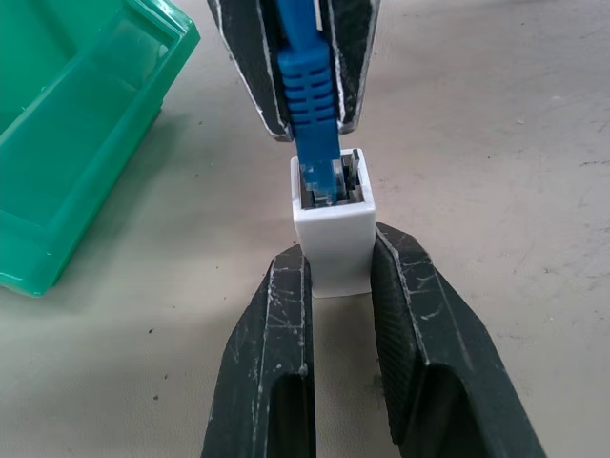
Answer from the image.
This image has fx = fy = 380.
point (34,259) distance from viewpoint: 4 in.
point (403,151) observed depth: 5 in.
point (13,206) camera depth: 4 in.
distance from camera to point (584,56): 5 in.
